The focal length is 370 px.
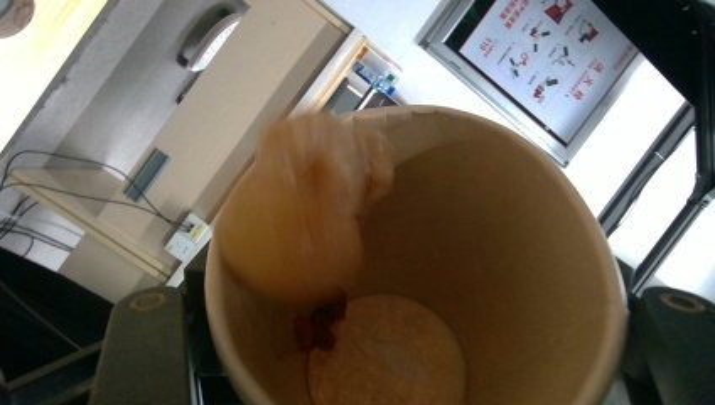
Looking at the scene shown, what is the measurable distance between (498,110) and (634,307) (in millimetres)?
1578

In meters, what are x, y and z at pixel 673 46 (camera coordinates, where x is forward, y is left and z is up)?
(1.027, -0.894, 0.440)

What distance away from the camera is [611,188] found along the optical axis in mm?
1555

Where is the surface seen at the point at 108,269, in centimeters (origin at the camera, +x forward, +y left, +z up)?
(140.8, 95.9, -25.8)

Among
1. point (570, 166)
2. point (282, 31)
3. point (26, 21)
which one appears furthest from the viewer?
point (570, 166)

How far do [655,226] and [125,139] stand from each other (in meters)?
2.500

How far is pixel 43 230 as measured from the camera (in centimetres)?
146.1

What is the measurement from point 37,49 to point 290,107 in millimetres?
1112

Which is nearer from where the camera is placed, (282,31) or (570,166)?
(282,31)

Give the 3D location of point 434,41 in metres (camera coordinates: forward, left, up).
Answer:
(1.433, -0.305, 0.632)

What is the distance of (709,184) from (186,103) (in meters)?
1.831

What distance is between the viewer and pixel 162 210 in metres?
1.394

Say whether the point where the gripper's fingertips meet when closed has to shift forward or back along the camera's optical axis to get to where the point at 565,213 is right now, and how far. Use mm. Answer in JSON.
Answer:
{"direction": "back", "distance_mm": 34}

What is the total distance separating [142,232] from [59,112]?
511 mm

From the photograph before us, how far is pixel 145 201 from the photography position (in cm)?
138.4

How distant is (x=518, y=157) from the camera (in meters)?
0.087

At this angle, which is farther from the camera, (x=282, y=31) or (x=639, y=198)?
(x=639, y=198)

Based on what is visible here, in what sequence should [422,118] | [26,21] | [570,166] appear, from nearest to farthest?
[422,118] → [26,21] → [570,166]

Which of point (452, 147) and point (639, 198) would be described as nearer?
point (452, 147)

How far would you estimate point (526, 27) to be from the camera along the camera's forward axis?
4.760ft

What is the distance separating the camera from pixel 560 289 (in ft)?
0.259

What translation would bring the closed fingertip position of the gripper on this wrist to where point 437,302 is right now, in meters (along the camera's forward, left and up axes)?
(0.032, -0.023, -0.033)

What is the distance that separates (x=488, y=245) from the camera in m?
0.105

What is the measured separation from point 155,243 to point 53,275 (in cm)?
38.4

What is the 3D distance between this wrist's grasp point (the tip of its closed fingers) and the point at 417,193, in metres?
0.014

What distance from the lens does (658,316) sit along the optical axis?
0.200ft

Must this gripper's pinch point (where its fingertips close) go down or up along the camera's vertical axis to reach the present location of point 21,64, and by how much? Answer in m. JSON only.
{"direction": "up", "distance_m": 0.133}
